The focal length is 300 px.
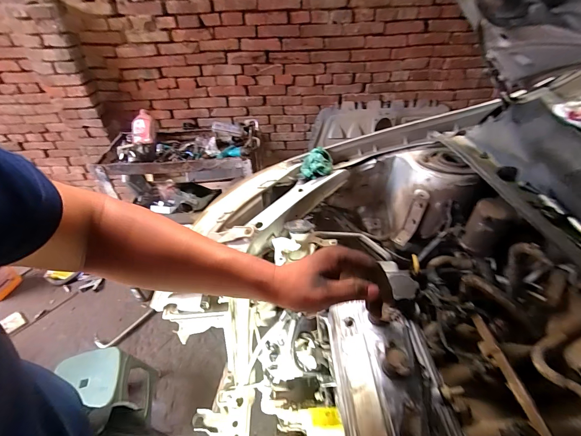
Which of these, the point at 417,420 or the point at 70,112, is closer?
the point at 417,420

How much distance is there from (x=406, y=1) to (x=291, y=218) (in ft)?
5.197

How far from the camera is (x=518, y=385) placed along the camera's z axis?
0.444 metres

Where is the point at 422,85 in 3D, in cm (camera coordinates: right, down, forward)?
(82.6, -83.3, 190.1)

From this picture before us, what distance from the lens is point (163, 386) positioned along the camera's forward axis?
1389mm

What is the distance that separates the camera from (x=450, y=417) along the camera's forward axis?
41.8 centimetres

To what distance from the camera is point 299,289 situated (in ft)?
1.137

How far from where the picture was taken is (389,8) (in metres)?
1.638

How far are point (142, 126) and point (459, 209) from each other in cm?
159.5

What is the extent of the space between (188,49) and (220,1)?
32.1 cm

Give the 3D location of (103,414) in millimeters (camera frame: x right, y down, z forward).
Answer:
(-295, 310, 478)

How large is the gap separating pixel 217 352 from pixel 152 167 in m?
0.954

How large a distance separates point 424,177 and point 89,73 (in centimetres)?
202.7

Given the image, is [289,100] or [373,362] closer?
[373,362]

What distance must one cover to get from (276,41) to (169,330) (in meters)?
1.717

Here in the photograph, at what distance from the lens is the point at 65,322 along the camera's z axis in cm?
165.4

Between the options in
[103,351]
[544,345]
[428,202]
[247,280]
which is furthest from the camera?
[103,351]

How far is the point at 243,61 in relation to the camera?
1.807 meters

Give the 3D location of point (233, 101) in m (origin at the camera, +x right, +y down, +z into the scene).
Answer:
(-0.367, -0.749, 1.946)

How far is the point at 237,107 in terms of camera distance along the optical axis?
6.452 ft

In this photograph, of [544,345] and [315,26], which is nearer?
[544,345]

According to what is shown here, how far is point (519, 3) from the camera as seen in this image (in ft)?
1.486

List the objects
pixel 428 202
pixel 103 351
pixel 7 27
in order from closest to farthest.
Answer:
pixel 428 202, pixel 103 351, pixel 7 27
